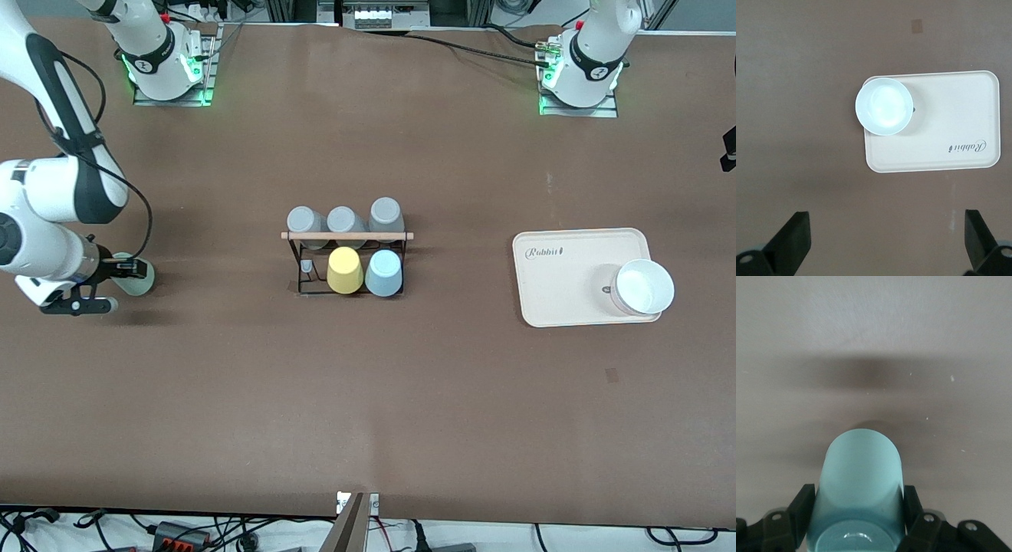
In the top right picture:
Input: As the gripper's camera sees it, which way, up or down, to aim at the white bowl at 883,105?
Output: up
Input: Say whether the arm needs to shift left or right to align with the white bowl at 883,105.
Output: left
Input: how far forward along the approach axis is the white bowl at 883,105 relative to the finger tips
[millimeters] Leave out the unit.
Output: 418
